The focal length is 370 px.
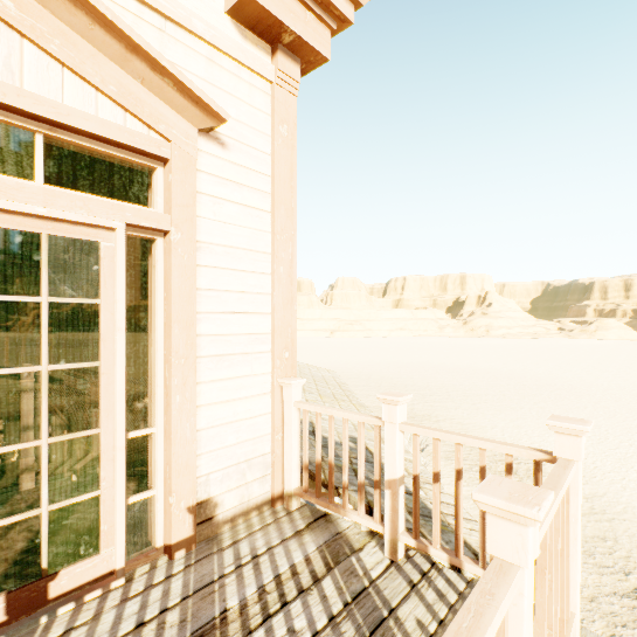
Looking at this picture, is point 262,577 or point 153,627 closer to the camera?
point 153,627

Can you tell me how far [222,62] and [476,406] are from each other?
22.8m

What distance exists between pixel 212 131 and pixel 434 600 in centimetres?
324

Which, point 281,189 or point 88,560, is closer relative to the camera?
point 88,560

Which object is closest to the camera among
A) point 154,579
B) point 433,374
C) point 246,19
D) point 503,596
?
point 503,596

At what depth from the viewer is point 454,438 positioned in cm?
218

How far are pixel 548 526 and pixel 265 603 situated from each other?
1.51m

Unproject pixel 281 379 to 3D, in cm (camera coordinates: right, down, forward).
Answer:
(-31, 50, 304)

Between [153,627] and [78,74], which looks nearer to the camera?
[153,627]

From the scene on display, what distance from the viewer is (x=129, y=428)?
36.2 feet

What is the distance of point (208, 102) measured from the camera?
7.71 feet

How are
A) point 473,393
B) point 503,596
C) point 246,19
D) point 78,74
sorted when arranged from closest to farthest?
point 503,596, point 78,74, point 246,19, point 473,393

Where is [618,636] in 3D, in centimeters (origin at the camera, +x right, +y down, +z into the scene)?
(470, 501, 610)

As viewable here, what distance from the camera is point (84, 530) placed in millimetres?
2631

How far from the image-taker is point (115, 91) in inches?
81.7

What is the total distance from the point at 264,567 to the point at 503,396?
26.0m

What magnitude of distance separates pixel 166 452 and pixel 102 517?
47 centimetres

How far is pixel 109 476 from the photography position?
82.5 inches

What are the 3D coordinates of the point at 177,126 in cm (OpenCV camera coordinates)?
(-91, -123, 237)

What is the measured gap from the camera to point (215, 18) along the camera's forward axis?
265cm

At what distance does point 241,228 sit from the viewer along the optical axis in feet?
9.25

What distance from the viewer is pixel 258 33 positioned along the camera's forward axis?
2914 millimetres

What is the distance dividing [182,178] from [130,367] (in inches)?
398
